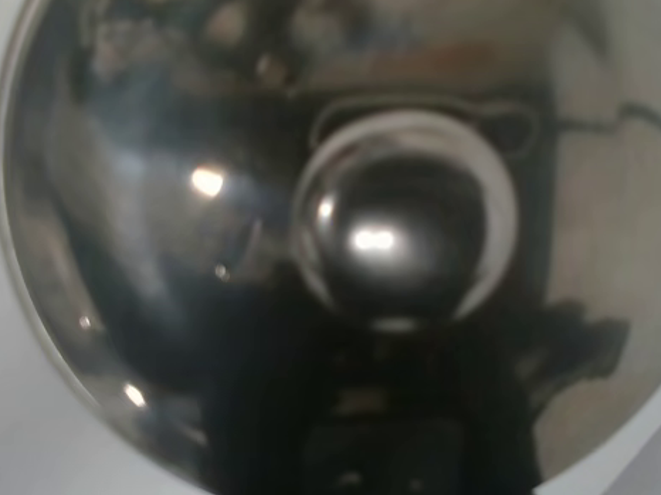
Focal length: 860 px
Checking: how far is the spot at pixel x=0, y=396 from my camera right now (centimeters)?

29.9

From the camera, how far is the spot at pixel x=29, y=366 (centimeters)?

29.5

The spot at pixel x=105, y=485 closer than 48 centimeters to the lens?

yes

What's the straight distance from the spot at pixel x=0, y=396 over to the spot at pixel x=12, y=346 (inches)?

1.0

